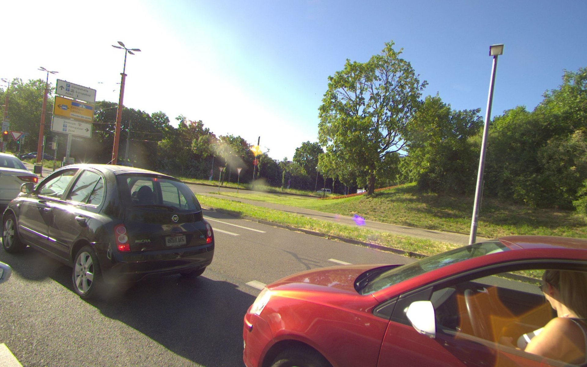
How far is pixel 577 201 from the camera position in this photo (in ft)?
52.1

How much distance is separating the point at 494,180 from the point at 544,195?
2579 millimetres

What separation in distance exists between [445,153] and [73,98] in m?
24.8

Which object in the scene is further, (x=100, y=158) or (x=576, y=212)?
(x=100, y=158)

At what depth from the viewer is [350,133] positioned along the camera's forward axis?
19610mm

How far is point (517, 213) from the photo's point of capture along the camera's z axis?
53.9ft

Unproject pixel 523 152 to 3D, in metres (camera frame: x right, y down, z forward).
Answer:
(14.44, -2.40, 19.04)

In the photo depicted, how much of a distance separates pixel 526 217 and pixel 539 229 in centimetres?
134

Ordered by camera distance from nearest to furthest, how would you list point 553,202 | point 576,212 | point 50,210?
point 50,210, point 576,212, point 553,202

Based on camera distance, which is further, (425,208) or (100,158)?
(100,158)

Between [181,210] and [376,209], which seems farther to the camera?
[376,209]

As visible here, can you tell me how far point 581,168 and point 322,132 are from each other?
48.6 feet

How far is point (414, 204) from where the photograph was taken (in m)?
20.0

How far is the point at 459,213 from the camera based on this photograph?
17.4 m

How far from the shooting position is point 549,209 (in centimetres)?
1622

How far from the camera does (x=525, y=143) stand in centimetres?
1974

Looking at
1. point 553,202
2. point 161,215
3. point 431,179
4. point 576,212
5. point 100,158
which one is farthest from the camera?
point 100,158

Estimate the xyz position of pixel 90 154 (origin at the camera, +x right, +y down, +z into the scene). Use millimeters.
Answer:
(-44245, -7753, 65252)

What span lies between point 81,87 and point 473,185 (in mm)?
26517

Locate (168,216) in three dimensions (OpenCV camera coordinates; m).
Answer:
(-1.62, 0.31, 3.89)

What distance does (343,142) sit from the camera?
65.4ft

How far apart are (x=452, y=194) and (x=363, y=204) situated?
5.97 m

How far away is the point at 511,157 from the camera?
19.0 metres
